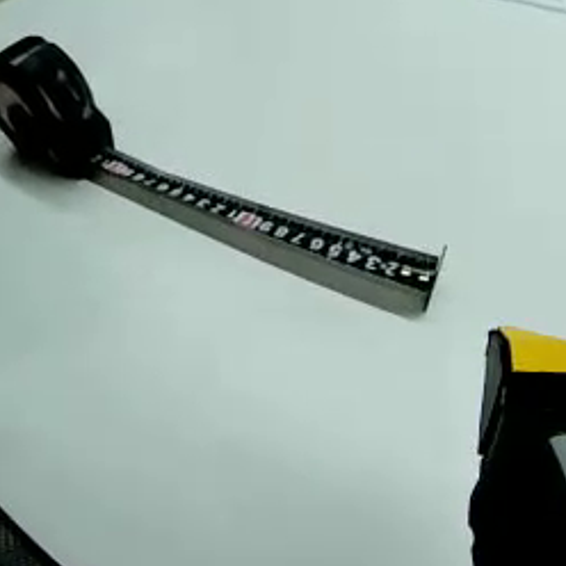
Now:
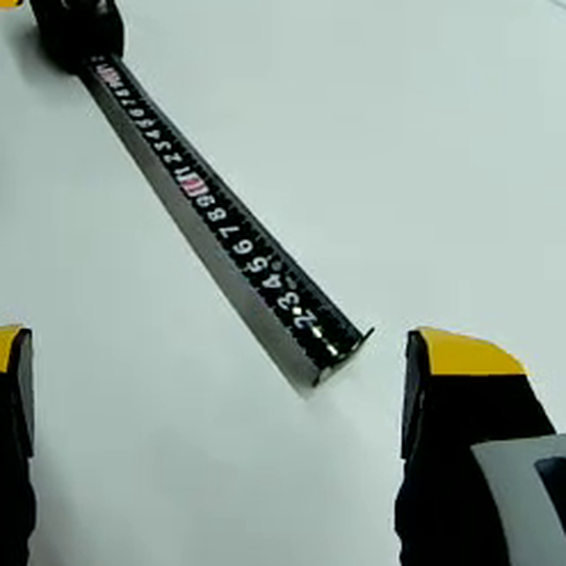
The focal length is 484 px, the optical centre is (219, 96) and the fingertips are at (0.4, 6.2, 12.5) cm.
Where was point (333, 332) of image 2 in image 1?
[417, 265]
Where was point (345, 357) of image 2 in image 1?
[434, 277]
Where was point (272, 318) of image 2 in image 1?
[368, 280]
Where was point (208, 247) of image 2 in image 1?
[288, 258]
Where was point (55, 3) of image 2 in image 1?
[49, 118]
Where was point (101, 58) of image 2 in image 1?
[99, 156]
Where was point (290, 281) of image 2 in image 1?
[366, 250]
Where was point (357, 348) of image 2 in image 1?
[439, 268]
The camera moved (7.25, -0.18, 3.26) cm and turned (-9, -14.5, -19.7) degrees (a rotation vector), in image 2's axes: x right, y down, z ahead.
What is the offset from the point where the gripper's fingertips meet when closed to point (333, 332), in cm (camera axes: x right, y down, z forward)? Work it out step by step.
Same point in image 1: (417, 265)
Lens distortion: noticeable, but triangulation still works here
With the camera's turn undone = (417, 265) rotated by (9, 14.5, 19.7) degrees = (496, 282)
Parallax in x = 496 − 333 = 163 px
Pixels from centre = 496 − 219 = 277 px
Depth = (focal length × move right − pixels from centre × move ahead) ÷ parallax = (484 × 7.25 − 277 × 3.26) ÷ 163 = (3509 − 903.02) ÷ 163 = 2605.98 ÷ 163 = 16.0 cm
Right of the camera ≈ 4.2 cm
Down from the camera ≈ 8.7 cm
From the fingertips = (right, down, depth) − fingertips = (4.2, 8.7, 16.0) − (0.4, 6.2, 12.5) = (3.8, 2.5, 3.5) cm
If I closed now, would that point be between the fingertips? no
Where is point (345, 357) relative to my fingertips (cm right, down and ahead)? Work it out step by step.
Same point in image 1: (434, 277)
Lens distortion: noticeable, but triangulation still works here
With the camera's turn undone = (434, 277) rotated by (9, 14.5, 19.7) degrees = (509, 301)
Parallax in x = 509 − 345 = 164 px
Pixels from centre = 509 − 219 = 290 px
Depth = (focal length × move right − pixels from centre × move ahead) ÷ parallax = (484 × 7.25 − 290 × 3.26) ÷ 164 = (3509 − 945.4) ÷ 164 = 2563.6 ÷ 164 = 15.6 cm
Right of the camera ≈ 4.6 cm
Down from the camera ≈ 9.6 cm
From the fingertips = (right, down, depth) − fingertips = (4.6, 9.6, 15.6) − (0.4, 6.2, 12.5) = (4.2, 3.4, 3.1) cm
If I closed now, would that point be between the fingertips? no
